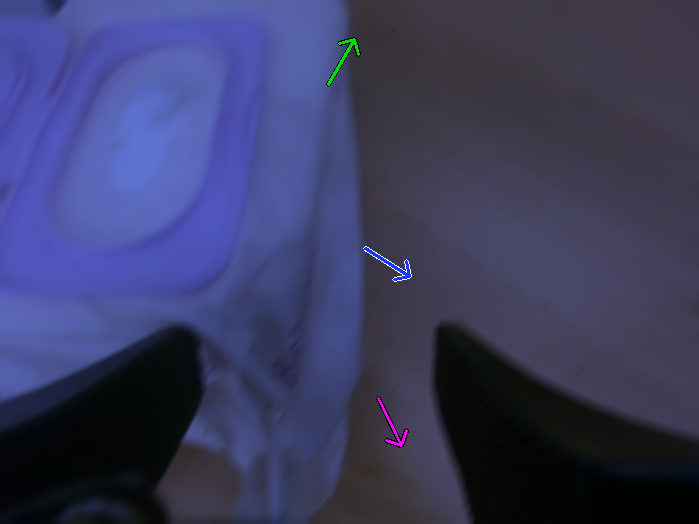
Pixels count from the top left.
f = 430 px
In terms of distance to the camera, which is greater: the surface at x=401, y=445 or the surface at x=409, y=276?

surface at x=409, y=276

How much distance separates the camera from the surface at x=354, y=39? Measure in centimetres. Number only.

21.0

